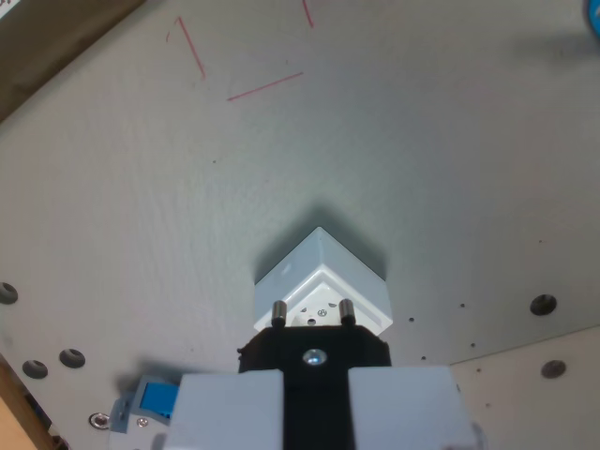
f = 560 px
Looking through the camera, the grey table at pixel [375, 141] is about 33.7 cm away.
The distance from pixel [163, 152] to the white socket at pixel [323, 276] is 11.5 cm.
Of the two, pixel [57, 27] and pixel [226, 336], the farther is pixel [226, 336].
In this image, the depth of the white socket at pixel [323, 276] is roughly 33.1 cm.
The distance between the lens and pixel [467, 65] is 31.7 cm.
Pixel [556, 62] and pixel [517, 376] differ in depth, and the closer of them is pixel [556, 62].
